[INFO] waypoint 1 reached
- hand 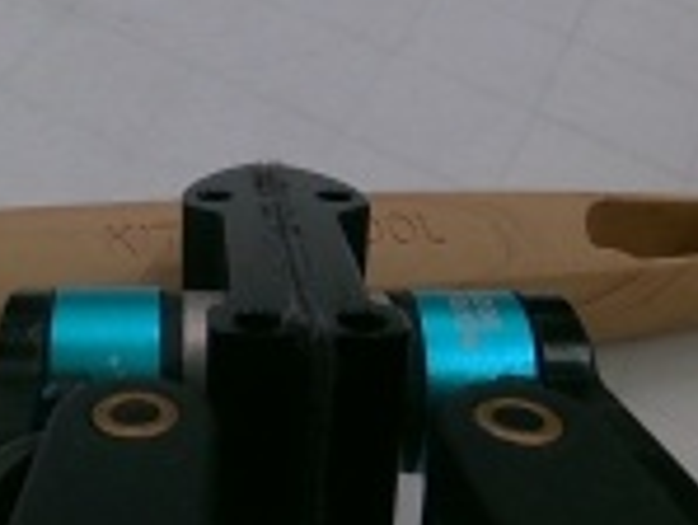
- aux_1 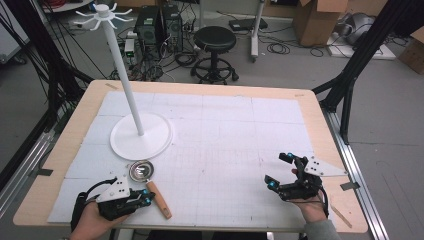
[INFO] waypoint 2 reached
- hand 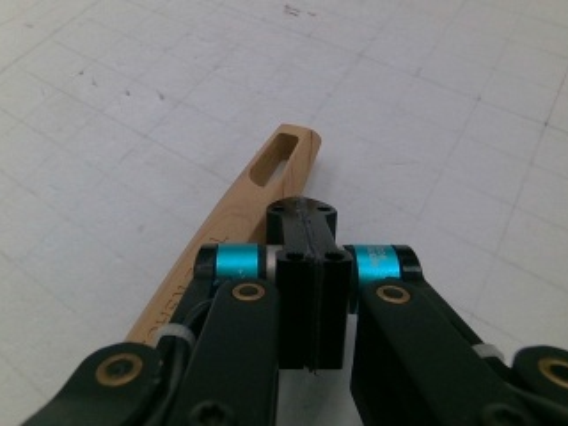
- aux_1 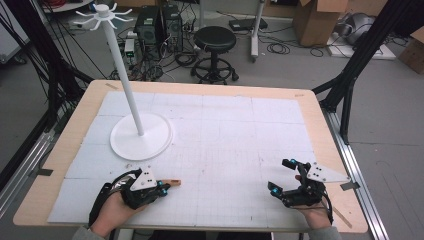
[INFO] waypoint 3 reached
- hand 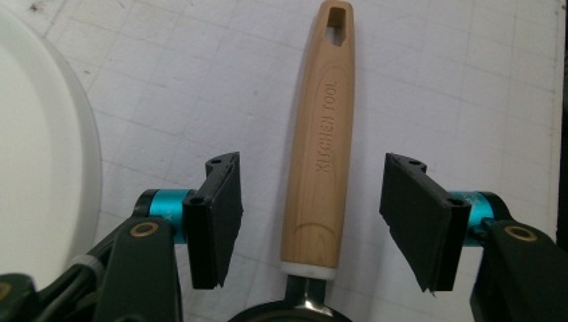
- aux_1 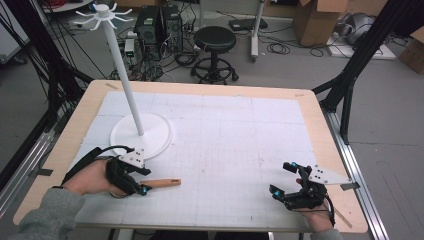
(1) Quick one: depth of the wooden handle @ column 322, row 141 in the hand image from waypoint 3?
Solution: ~0.108 m
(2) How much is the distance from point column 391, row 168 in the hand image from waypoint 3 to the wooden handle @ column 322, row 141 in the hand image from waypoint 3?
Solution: ~0.028 m
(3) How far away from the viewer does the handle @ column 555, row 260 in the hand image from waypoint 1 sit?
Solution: ~0.115 m
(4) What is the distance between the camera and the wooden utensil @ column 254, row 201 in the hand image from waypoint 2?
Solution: ~0.095 m
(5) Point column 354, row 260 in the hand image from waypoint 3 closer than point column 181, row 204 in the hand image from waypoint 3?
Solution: nope
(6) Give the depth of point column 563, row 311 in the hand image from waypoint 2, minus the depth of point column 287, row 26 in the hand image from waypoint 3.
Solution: -0.037 m
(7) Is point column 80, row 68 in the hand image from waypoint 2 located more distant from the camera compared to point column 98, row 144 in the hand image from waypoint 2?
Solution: yep
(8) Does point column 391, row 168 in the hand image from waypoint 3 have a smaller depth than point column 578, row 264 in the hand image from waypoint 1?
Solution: yep
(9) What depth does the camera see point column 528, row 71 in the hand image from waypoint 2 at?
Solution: ~0.154 m
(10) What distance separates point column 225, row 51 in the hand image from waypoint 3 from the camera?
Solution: ~0.137 m
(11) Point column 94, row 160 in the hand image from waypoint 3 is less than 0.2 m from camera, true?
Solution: yep
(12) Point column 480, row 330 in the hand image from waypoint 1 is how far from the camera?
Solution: ~0.080 m
